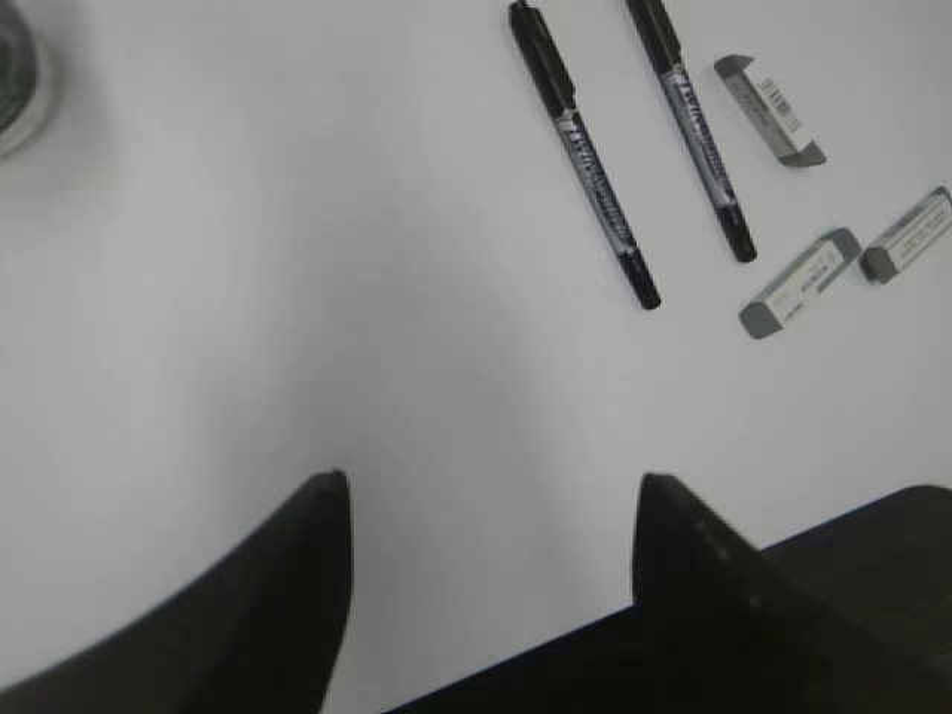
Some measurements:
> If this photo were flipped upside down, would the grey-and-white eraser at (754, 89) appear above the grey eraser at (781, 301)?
No
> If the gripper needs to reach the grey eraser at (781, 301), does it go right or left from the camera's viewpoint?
Right
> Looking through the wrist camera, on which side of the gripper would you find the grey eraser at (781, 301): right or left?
Right
